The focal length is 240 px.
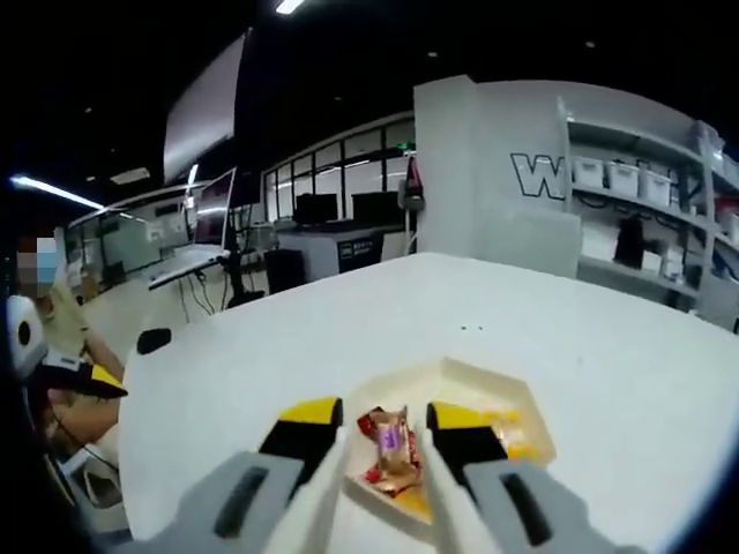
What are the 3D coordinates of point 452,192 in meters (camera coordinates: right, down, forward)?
(0.731, -1.000, 2.293)

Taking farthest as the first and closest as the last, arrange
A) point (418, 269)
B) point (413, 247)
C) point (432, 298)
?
point (413, 247) > point (418, 269) > point (432, 298)

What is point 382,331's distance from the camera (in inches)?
17.21

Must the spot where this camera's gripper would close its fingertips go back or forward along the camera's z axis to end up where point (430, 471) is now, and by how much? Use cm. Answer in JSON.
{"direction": "back", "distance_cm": 6.7}

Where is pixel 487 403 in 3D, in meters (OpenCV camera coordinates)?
(0.127, 0.138, 0.246)

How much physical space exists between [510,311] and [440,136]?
2366mm

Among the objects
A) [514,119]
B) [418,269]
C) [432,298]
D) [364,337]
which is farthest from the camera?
[514,119]

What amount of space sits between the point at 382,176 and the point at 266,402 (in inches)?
147.90

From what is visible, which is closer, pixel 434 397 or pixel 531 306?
pixel 434 397

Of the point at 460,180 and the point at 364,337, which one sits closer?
the point at 364,337

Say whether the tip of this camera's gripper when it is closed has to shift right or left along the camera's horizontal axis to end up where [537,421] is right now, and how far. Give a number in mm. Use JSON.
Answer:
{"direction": "right", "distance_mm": 147}

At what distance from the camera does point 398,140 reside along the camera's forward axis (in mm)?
3123

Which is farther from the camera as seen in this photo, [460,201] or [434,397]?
[460,201]

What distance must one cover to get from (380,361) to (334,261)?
6.347 ft

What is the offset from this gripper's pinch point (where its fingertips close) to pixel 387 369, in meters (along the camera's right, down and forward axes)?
(-0.003, 0.061, 0.204)

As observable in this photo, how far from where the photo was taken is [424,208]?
251.8 cm

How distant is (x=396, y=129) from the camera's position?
10.101 ft

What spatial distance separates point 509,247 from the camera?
0.93 m

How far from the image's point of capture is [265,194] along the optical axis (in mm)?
5082

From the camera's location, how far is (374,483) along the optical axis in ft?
0.48

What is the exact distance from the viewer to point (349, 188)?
157.40 inches

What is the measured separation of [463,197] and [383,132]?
6.531 feet

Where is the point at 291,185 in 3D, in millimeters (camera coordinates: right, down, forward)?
(-2061, -2367, 4905)

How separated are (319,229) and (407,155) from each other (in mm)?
1763

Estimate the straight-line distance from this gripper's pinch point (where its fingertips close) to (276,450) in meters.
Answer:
0.08

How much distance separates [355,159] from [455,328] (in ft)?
13.34

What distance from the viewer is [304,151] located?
443.8 cm
